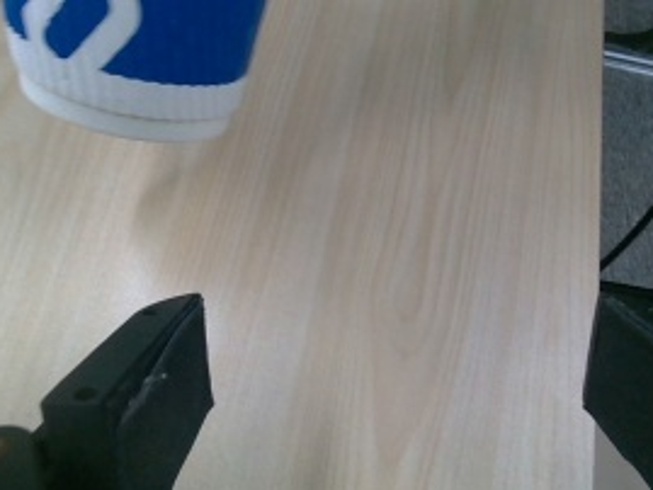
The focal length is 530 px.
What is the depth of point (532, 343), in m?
0.196
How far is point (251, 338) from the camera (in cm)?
18.7
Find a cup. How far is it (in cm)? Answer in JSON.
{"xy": [129, 66], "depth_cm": 12.7}
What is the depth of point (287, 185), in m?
0.209
